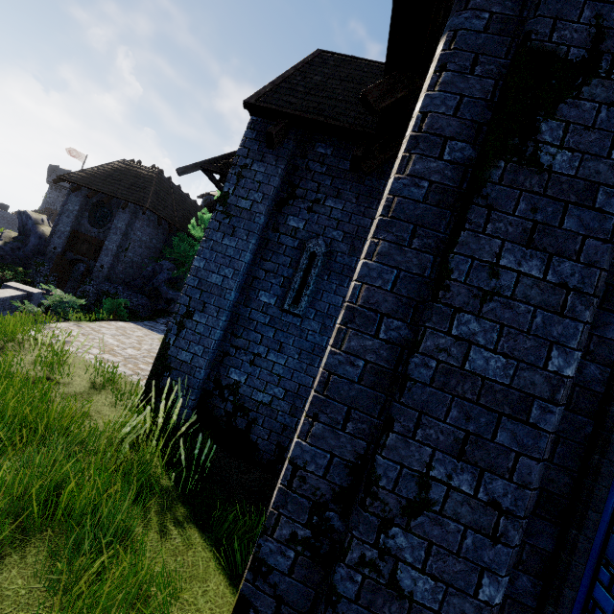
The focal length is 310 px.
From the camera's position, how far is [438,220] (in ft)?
7.81

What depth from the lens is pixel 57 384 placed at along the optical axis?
5164mm

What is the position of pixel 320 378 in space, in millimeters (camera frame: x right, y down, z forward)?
(109, 559, 2402)

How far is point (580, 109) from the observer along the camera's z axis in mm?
2131

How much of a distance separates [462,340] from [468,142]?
5.14ft

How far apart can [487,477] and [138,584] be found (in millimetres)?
2886

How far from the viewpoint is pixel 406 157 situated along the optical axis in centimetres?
249

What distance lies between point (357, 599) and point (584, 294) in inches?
97.9

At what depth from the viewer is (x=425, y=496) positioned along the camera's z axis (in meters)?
2.01

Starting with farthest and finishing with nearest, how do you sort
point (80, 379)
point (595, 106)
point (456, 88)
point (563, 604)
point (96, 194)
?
1. point (96, 194)
2. point (80, 379)
3. point (456, 88)
4. point (595, 106)
5. point (563, 604)

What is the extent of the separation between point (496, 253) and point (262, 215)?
4.28m

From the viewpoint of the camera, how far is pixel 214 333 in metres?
5.48

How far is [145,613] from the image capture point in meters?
2.44

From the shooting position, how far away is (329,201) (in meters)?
5.66

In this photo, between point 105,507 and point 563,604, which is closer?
point 563,604

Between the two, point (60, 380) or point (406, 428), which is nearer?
point (406, 428)

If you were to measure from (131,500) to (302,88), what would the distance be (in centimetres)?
722

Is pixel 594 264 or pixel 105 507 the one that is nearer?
pixel 594 264

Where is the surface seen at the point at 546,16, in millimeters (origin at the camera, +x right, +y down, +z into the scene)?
(1739, -2108, 2230)

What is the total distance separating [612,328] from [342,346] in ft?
6.18

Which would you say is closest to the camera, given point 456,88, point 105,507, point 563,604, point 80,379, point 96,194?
point 563,604

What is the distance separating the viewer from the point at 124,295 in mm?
18922

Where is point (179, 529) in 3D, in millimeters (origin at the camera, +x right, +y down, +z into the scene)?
(-1382, 2415, 3338)
